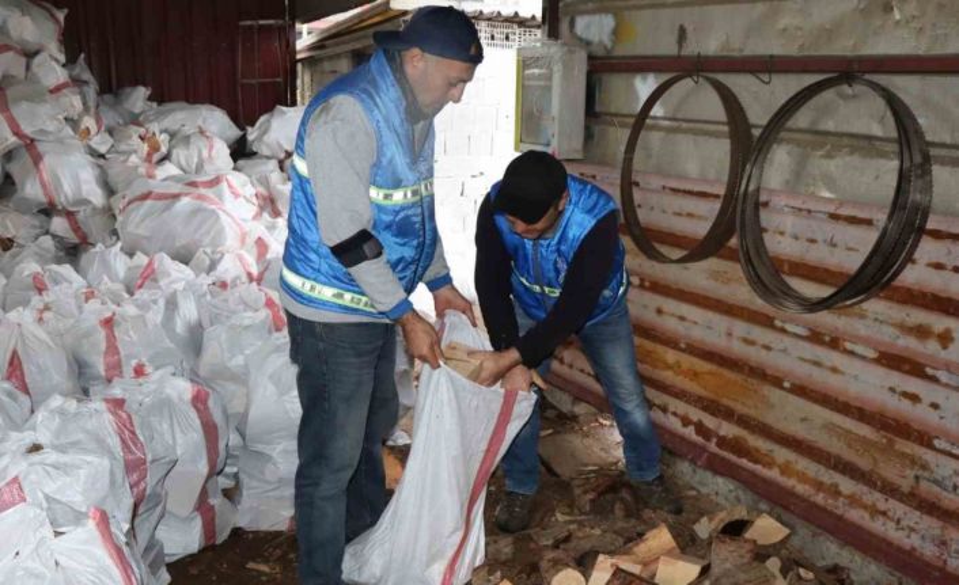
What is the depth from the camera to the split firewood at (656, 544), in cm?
285.5
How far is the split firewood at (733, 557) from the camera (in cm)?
269.1
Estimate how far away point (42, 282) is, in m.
3.736
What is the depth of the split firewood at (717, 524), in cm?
310.4
